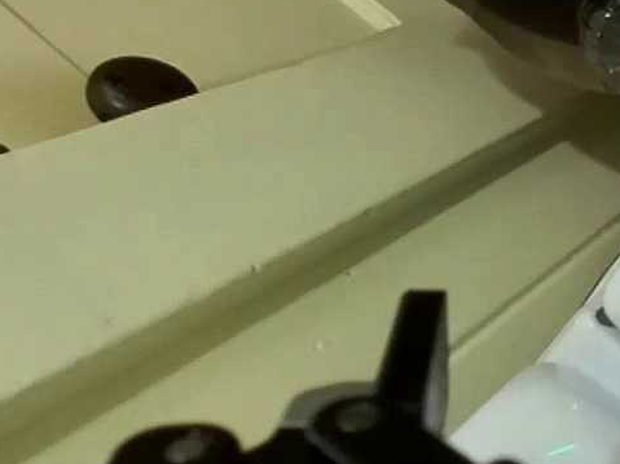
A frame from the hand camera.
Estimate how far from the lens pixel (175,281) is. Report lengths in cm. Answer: 34.9 centimetres
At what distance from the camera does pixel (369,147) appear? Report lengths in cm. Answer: 43.9 centimetres
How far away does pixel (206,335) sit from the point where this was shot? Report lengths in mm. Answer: 357 millimetres
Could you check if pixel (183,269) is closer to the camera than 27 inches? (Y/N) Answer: Y
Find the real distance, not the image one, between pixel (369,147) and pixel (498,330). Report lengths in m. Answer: 0.103 metres
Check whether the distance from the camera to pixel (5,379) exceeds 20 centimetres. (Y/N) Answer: Y
